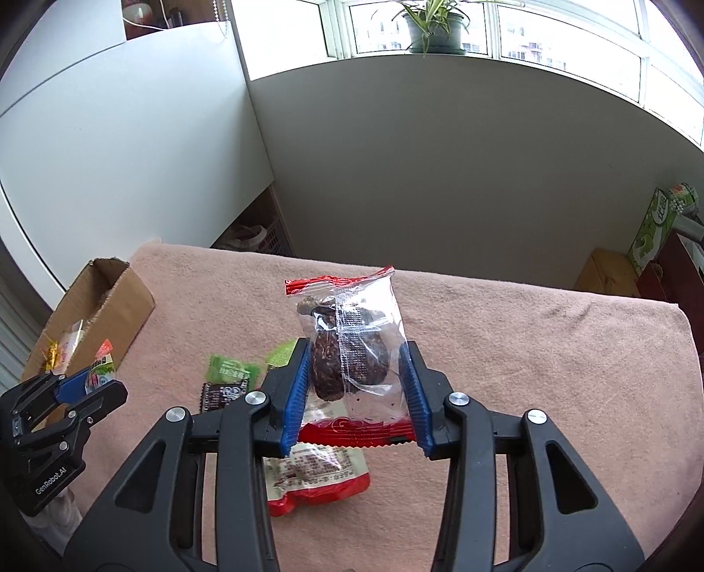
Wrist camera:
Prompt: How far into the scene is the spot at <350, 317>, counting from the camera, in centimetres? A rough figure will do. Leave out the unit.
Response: 11

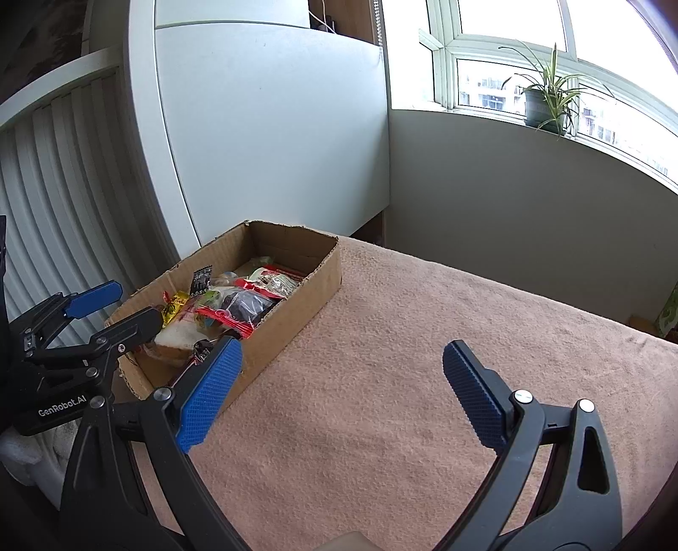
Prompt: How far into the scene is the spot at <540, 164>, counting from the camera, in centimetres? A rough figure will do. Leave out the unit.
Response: 49

